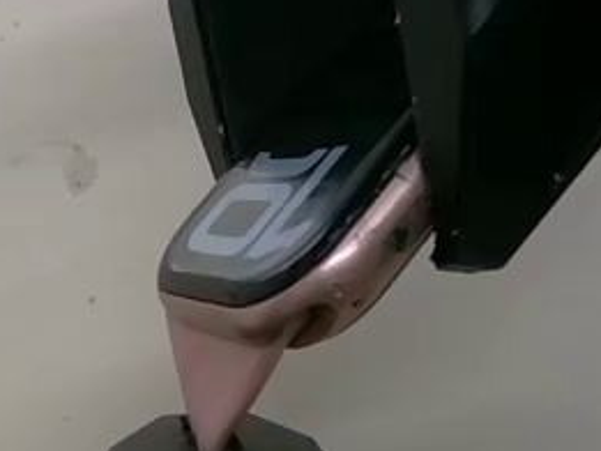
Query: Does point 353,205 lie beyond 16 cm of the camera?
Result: Nope.
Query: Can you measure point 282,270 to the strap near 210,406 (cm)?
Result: Roughly 1.5 cm.
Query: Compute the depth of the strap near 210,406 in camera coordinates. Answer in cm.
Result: Roughly 8.4 cm.
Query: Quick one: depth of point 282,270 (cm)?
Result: Roughly 8.0 cm.
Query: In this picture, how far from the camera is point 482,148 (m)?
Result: Roughly 0.077 m.
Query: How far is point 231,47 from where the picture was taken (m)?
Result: Roughly 0.105 m.
